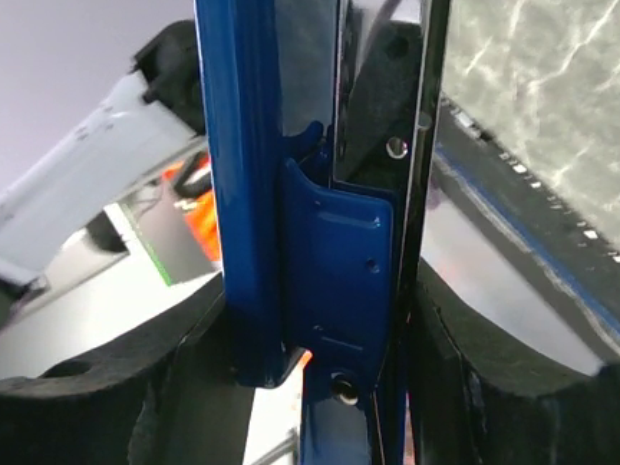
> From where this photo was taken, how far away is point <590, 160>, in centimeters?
22.4 cm
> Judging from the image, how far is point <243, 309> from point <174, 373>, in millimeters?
30 mm
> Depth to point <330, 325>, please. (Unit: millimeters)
108 mm
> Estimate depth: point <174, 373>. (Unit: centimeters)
7.5 cm
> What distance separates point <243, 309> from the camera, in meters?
0.104 m
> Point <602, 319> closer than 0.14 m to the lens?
no
